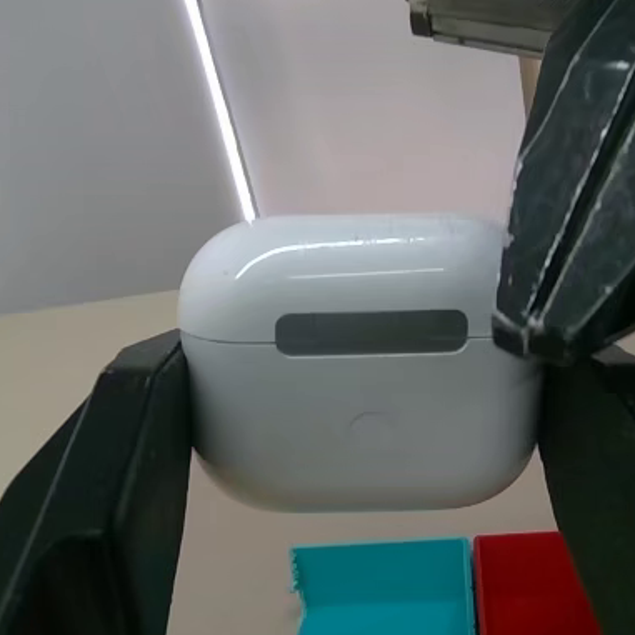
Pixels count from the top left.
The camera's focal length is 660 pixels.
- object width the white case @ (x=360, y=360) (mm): 42
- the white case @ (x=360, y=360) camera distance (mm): 84
